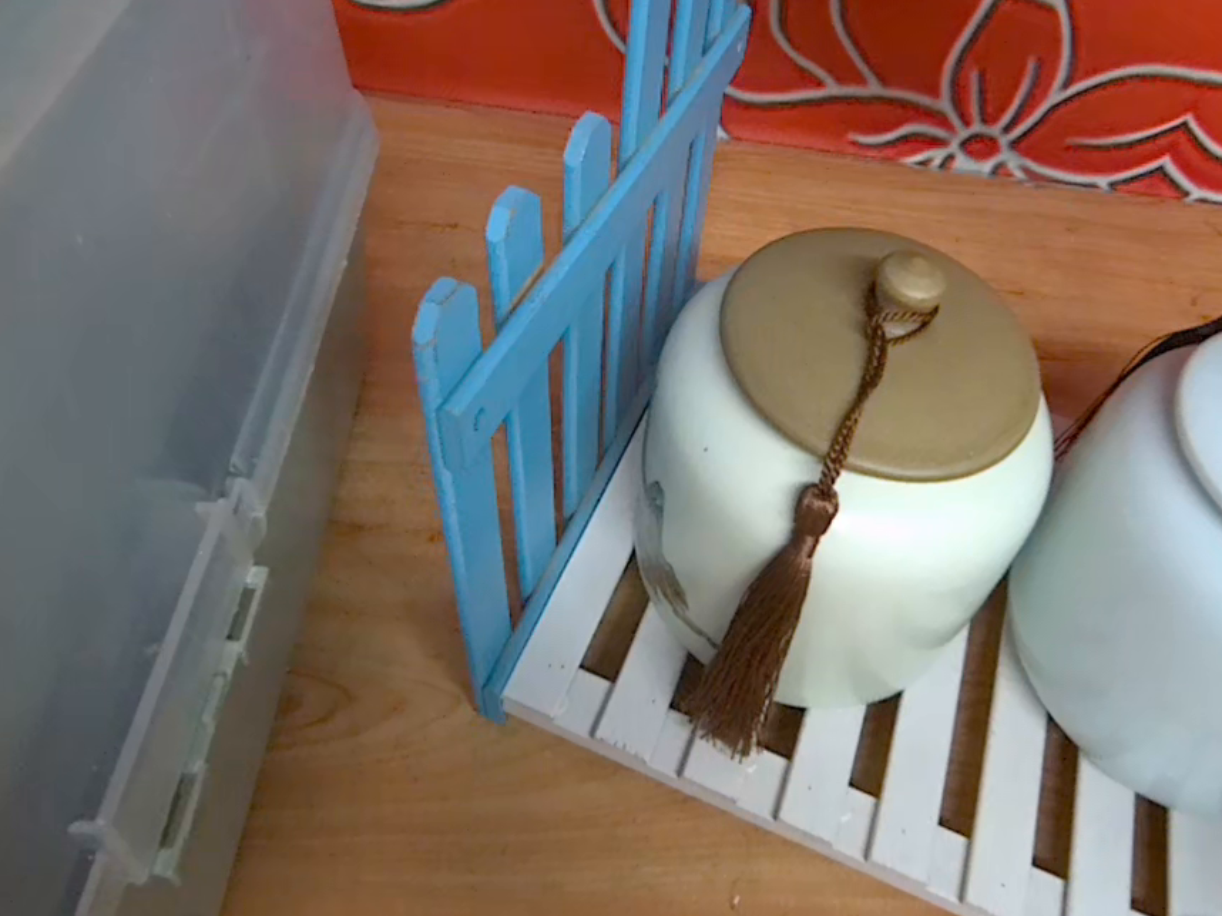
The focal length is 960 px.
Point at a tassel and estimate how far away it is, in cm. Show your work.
Pixel: (734, 693)
Edge pixels: (714, 741), (926, 258)
Apparent span = sqrt((926 - 714)**2 + (741 - 258)**2) = 527 px
Real span ~ 14.9 cm
Depth = focal length * real span / apparent span = 960 * 14.9 / 527 = 27.1 cm
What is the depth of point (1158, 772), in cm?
30.1
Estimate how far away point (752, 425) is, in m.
0.27
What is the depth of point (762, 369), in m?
0.27
